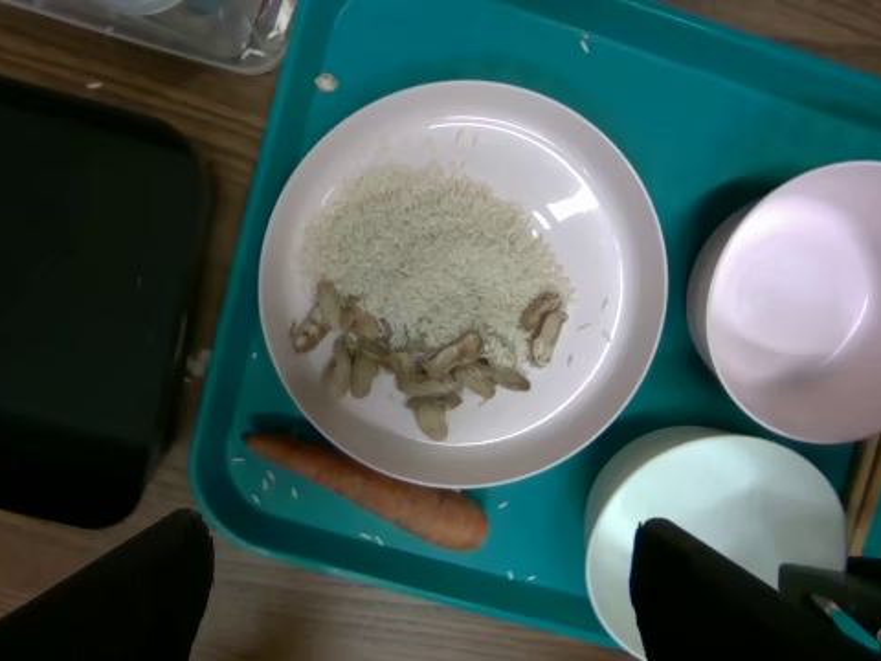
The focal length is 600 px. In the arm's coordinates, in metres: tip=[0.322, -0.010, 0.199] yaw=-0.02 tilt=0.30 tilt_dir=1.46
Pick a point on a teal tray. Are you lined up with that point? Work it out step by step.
Teal tray: pixel (725, 111)
Going straight down, the gripper lands at: (411, 340)
Offset right in the picture: about 0.148 m
Offset up in the picture: about 0.108 m
Picture right, in the arm's axes = (cos(yaw), sin(yaw)) = (cos(-0.02), sin(-0.02)) = (1.000, -0.020)
Picture up, in the arm's axes = (-sin(yaw), cos(yaw)) = (0.020, 1.000)
Move = offset right * picture right + offset up * picture up = 0.148 * (1.000, -0.020) + 0.108 * (0.020, 1.000) = (0.150, 0.105) m
Goal = tip + move = (0.322, -0.010) + (0.150, 0.105) = (0.472, 0.095) m
Distance to move = sqrt(0.150^2 + 0.105^2) = 0.183 m
Lined up (within 0.02 m)? 0.183 >= 0.02, so no
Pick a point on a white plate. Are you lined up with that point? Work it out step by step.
White plate: pixel (489, 129)
Going straight down, the gripper lands at: (411, 340)
Offset right in the picture: about 0.035 m
Offset up in the picture: about 0.097 m
Picture right, in the arm's axes = (cos(yaw), sin(yaw)) = (cos(-0.02), sin(-0.02)) = (1.000, -0.020)
Picture up, in the arm's axes = (-sin(yaw), cos(yaw)) = (0.020, 1.000)
Move = offset right * picture right + offset up * picture up = 0.035 * (1.000, -0.020) + 0.097 * (0.020, 1.000) = (0.037, 0.096) m
Goal = tip + move = (0.322, -0.010) + (0.037, 0.096) = (0.359, 0.086) m
Distance to move = sqrt(0.037^2 + 0.096^2) = 0.103 m
Lined up (within 0.02 m)? 0.103 >= 0.02, so no
